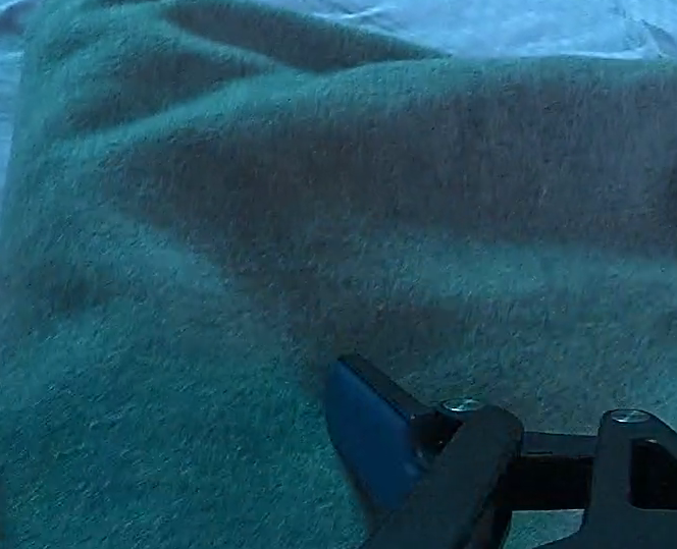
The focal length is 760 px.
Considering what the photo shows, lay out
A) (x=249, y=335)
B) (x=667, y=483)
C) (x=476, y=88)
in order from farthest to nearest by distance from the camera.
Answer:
(x=476, y=88), (x=249, y=335), (x=667, y=483)

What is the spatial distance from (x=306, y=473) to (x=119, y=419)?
0.04 meters

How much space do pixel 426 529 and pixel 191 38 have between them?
156 millimetres

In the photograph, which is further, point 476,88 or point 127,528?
point 476,88

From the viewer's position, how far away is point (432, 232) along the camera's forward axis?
7.11 inches

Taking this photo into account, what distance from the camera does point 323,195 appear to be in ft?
0.56

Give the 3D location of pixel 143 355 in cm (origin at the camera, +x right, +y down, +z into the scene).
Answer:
(-3.8, 1.6, 14.7)

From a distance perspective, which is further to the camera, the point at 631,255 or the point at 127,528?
the point at 631,255

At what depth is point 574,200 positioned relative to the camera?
0.648 feet

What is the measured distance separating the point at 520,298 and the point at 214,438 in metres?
0.08

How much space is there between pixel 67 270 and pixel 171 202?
0.03 metres

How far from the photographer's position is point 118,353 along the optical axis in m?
0.15

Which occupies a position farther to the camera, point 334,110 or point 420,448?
point 334,110

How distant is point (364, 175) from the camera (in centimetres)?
17.6

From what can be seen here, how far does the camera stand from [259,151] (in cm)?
16.7

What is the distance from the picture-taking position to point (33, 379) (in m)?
0.14

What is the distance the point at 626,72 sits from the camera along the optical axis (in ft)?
0.69

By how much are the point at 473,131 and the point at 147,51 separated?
8.7cm

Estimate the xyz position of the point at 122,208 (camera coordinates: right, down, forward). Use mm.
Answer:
(-46, -14, 157)

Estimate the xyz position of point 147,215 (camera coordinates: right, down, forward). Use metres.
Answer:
(-0.040, -0.012, 0.158)

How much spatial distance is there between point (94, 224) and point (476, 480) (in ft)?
0.33

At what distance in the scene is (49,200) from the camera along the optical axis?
0.15 meters

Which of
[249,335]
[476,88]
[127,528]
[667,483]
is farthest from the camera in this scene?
[476,88]
